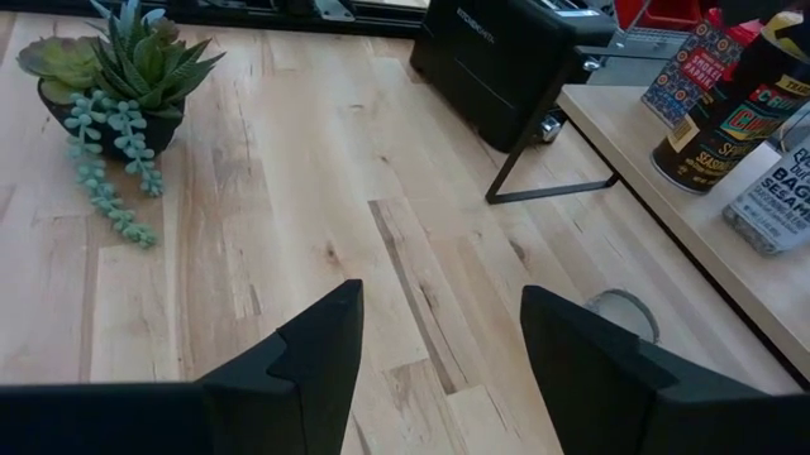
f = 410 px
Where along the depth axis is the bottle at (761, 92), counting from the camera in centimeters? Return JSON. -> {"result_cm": 23.9}
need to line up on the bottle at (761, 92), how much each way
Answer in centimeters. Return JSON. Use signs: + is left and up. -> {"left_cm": -19.7, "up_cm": 4.8}
